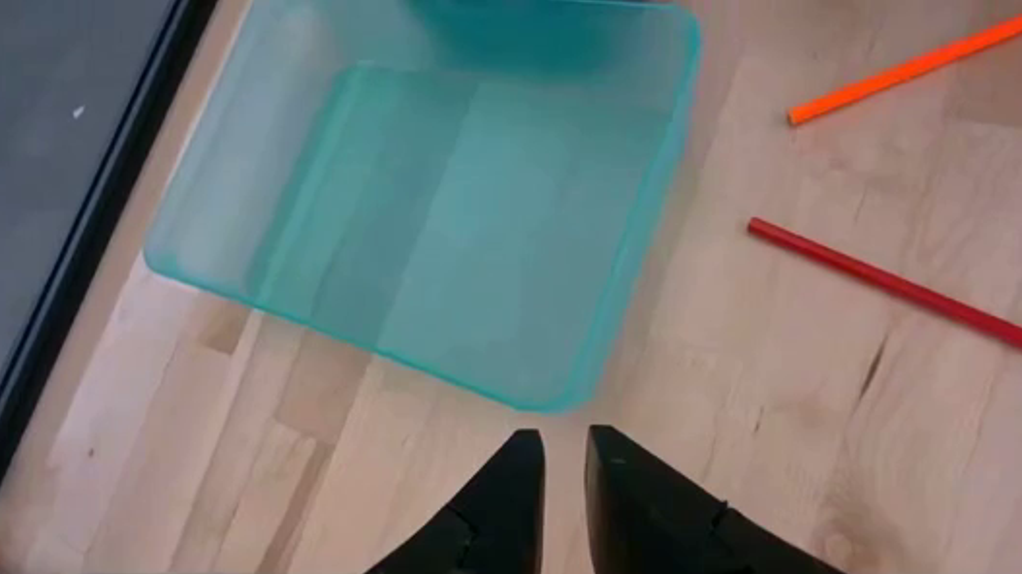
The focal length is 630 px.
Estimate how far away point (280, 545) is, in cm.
35.1
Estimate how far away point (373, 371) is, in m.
0.355
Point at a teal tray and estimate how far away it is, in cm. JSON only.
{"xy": [431, 214], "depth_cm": 36.4}
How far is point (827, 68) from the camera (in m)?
0.307
